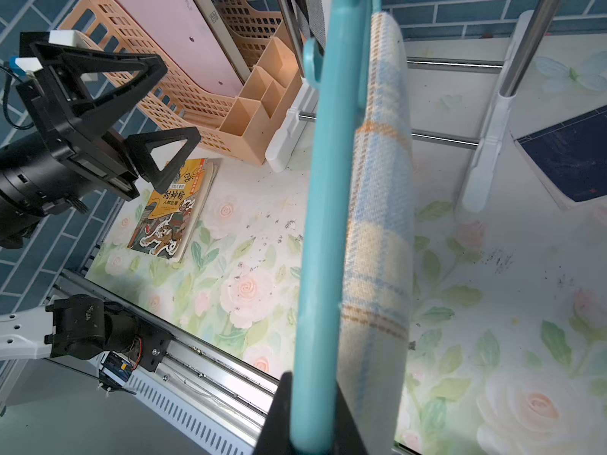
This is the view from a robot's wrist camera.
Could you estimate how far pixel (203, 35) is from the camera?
Looks like 17.9 inches.
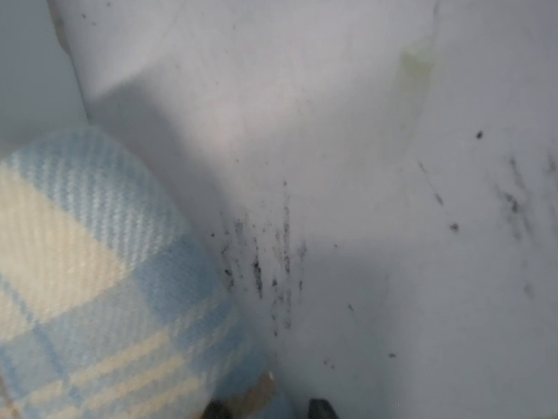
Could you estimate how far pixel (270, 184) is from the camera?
Looks like 3.8 inches.
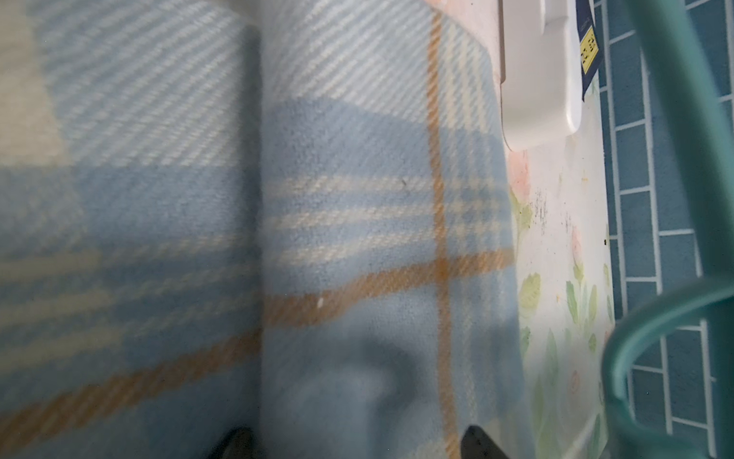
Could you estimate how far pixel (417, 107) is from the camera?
Looks like 4.4 inches.
